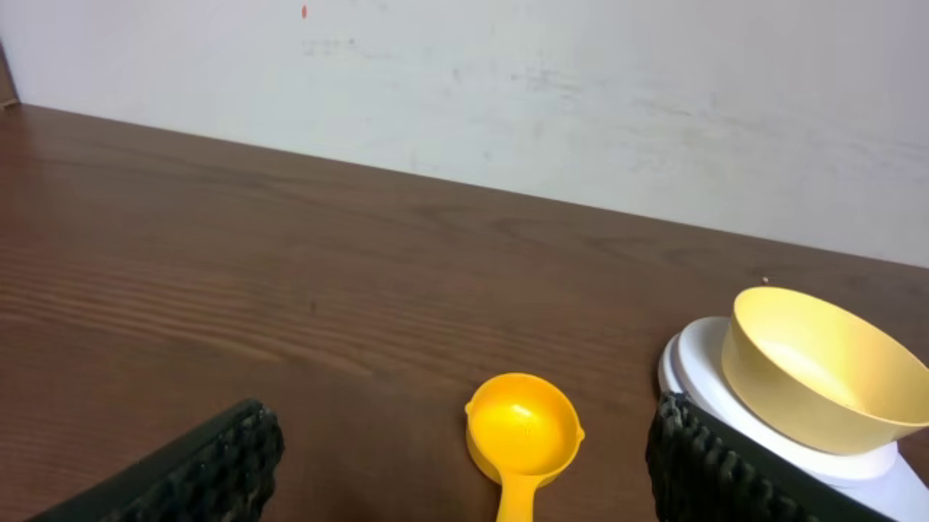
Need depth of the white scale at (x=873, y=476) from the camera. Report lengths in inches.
10.7 inches

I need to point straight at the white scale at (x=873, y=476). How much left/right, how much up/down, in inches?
right by 9.3 inches, down by 6.3 inches

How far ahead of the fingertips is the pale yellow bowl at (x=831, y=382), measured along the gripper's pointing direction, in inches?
7.3 inches

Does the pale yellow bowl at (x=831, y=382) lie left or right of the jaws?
right

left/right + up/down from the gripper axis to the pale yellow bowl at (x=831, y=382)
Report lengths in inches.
right by 10.0 inches, down by 5.8 inches

